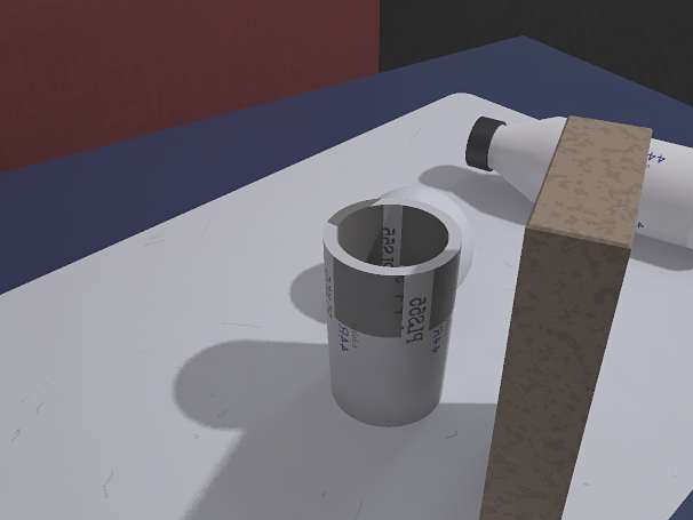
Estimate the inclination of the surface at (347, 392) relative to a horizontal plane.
~88°

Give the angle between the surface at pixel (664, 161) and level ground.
~26°

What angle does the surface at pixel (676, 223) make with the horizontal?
~85°

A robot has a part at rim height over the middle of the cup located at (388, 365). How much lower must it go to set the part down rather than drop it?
~75 mm

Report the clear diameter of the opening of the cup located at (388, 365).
~42 mm

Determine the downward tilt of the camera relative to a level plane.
~36°

